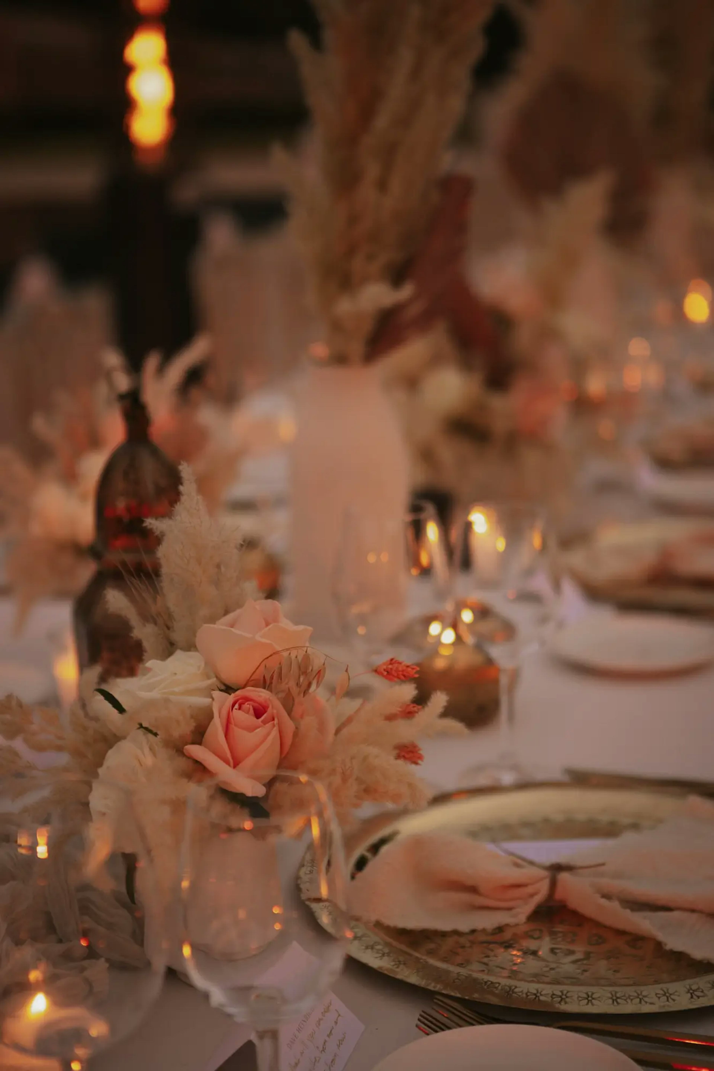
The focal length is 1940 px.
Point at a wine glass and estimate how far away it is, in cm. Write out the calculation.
Position in the image: (504, 608)
Edge pixels: (502, 784), (506, 501)
Apparent size = √((506 − 502)² + (784 − 501)²) = 283 px
True size ≈ 21.1 cm
Depth = focal length × true size / apparent size = 1940 × 21.1 / 283 = 144.6 cm
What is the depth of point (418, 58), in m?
1.624
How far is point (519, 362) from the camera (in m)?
2.220
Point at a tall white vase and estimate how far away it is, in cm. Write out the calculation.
Position in the image: (339, 479)
Edge pixels: (316, 637), (359, 365)
Apparent size = √((359 − 316)² + (637 − 365)²) = 275 px
True size ≈ 23.6 cm
Depth = focal length × true size / apparent size = 1940 × 23.6 / 275 = 166.5 cm
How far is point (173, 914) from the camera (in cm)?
101.4
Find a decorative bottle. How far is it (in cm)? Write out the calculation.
Position in the image: (125, 544)
Edge pixels: (104, 679), (136, 390)
Apparent size = √((136 − 104)² + (679 − 390)²) = 291 px
True size ≈ 20.9 cm
Depth = focal length × true size / apparent size = 1940 × 20.9 / 291 = 139.3 cm
